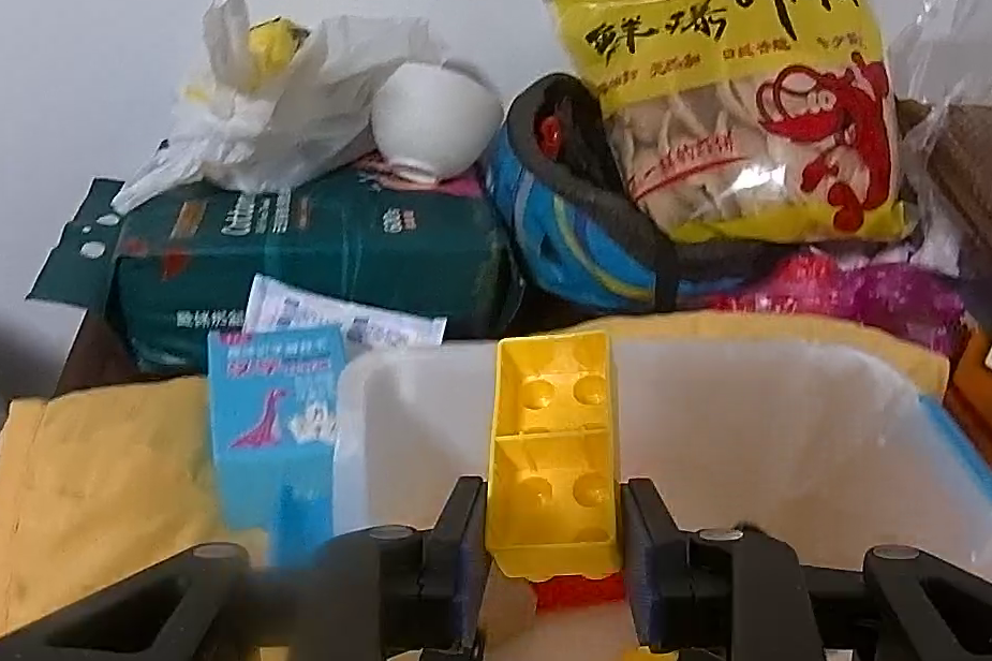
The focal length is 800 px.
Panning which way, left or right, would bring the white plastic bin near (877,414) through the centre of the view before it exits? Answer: right
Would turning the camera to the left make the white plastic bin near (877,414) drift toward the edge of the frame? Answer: yes
